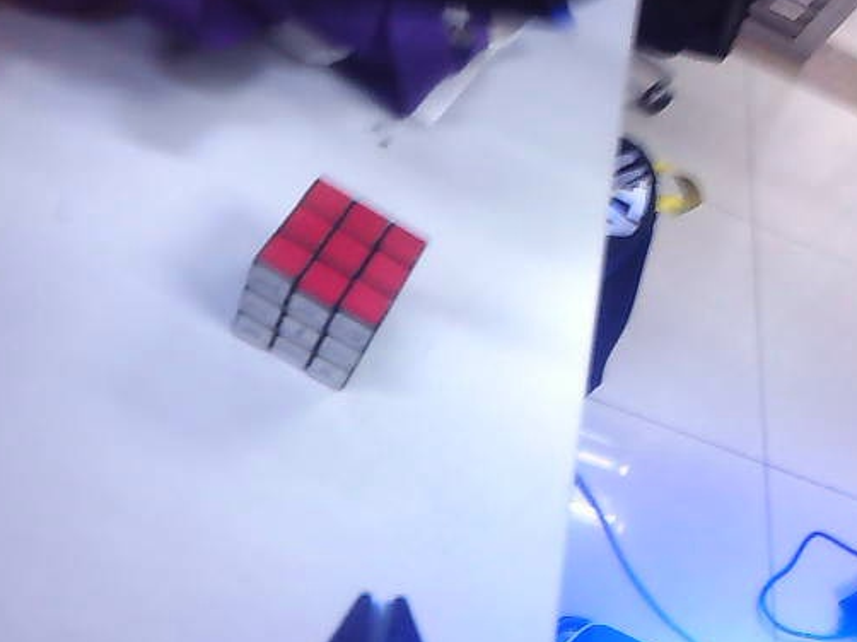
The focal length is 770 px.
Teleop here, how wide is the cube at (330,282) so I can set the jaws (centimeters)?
About 5.6 centimeters

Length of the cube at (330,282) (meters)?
About 0.080 meters

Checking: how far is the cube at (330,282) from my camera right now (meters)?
About 0.319 meters

